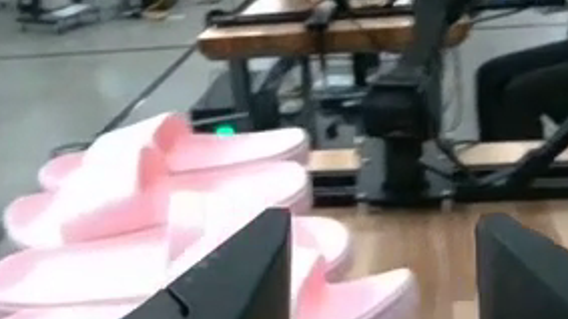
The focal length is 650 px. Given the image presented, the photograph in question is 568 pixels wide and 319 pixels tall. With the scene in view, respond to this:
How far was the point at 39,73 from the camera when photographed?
522.7 centimetres

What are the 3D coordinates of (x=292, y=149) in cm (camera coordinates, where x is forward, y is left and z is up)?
(60.7, -0.9, 1.0)

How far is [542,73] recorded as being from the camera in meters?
2.13

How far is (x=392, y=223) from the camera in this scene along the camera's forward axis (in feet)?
2.70

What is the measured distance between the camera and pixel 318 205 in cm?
88.2

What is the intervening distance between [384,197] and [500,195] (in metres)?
0.15

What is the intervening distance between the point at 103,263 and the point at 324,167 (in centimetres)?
52.2

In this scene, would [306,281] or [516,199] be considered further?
[516,199]

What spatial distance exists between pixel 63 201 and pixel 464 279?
1.360 ft

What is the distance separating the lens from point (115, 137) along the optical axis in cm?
62.4

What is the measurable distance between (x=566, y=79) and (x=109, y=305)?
2.02m

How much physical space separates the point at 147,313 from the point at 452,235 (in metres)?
0.74

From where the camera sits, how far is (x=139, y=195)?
0.52 meters

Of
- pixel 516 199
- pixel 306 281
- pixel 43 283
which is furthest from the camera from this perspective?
pixel 516 199

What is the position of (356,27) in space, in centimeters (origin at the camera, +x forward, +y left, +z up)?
(184.0, -21.0, 38.0)

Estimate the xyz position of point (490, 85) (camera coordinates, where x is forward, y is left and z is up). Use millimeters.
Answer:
(2252, -737, 264)

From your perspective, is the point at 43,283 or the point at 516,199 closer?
the point at 43,283

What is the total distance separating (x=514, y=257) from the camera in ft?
0.27

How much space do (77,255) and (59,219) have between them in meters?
0.05

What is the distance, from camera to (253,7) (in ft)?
7.32

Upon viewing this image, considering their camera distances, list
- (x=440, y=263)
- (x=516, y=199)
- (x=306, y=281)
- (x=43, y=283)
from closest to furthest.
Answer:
(x=306, y=281), (x=43, y=283), (x=440, y=263), (x=516, y=199)

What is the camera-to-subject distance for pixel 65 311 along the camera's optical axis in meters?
0.42

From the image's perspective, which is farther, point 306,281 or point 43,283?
point 43,283
